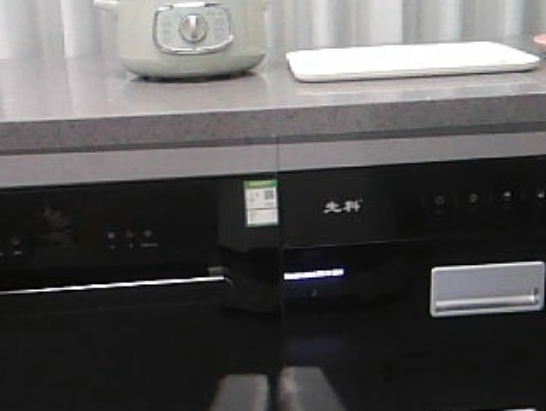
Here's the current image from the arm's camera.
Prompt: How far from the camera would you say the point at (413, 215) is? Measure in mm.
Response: 1170 millimetres

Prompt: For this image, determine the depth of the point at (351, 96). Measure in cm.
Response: 115.7 centimetres

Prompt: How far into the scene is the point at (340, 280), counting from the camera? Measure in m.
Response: 1.189 metres

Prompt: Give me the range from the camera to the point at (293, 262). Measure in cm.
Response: 117.5 centimetres

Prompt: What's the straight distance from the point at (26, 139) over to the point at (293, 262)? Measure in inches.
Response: 15.3 inches

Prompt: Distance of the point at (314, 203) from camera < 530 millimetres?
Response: no

